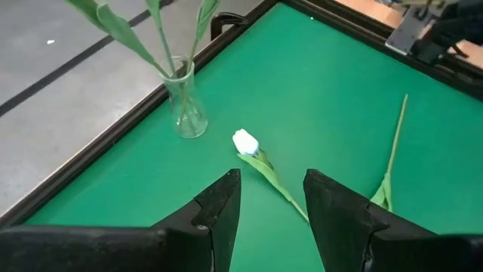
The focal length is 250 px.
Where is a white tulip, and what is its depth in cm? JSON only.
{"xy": [245, 142], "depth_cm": 40.7}
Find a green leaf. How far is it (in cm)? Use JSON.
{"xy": [86, 10], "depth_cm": 18.9}
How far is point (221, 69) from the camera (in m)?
0.522
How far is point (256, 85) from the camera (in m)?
0.505
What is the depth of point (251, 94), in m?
0.492
